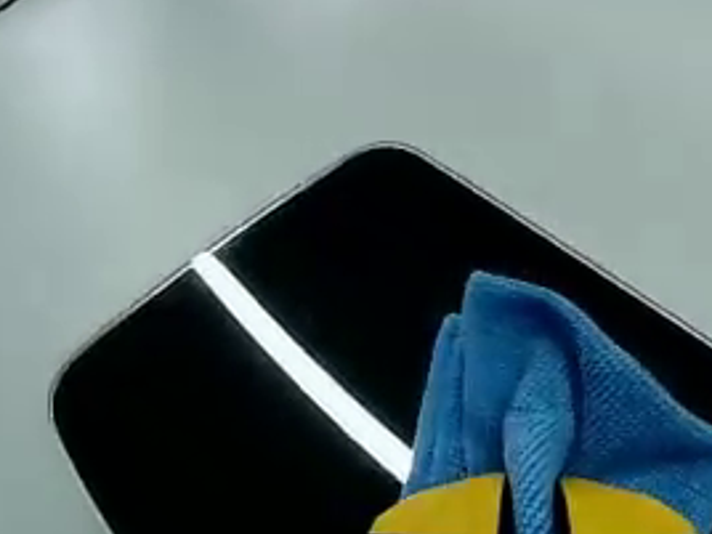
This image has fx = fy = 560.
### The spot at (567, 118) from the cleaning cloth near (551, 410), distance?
146 mm

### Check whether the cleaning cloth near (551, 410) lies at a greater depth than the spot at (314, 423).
no

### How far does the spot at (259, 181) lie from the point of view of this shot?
211 mm

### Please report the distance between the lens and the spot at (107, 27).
328 mm

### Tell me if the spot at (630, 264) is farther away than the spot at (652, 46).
no

